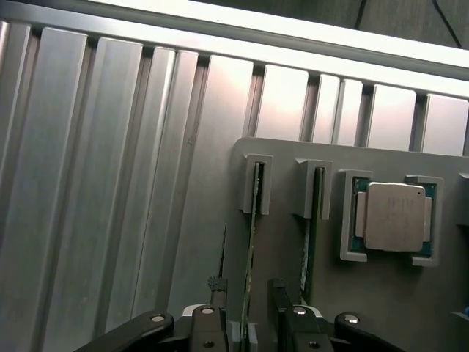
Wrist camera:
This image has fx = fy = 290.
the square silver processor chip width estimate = 4 centimetres
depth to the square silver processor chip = 18 centimetres
